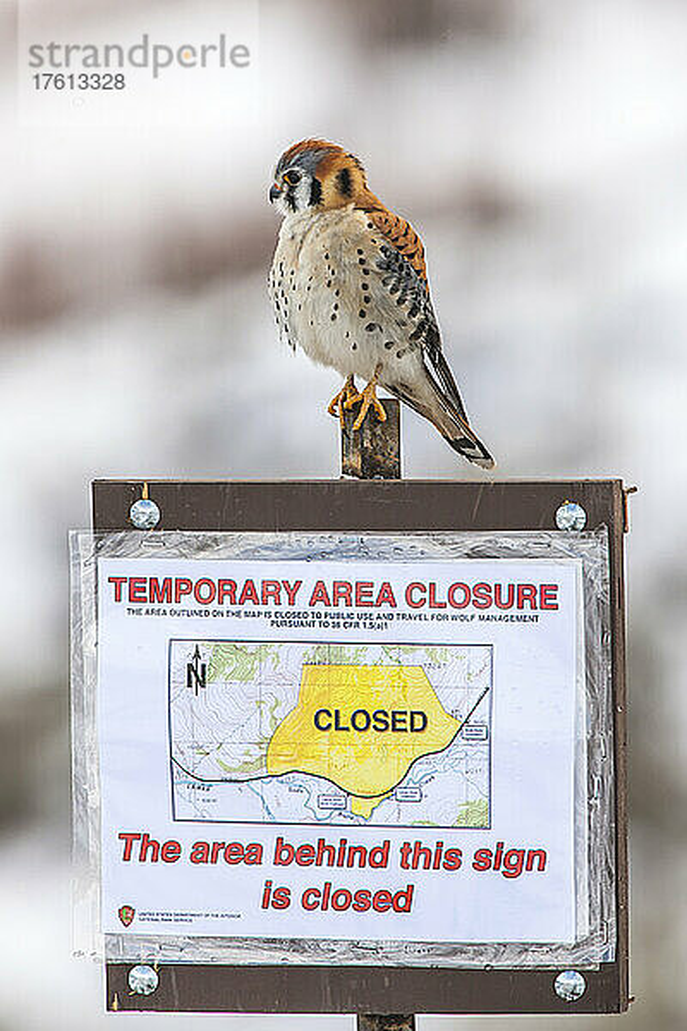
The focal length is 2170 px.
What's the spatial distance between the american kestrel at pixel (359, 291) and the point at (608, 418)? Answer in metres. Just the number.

0.40

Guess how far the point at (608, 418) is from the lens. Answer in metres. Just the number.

1.61

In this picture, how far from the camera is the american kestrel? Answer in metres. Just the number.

1.27

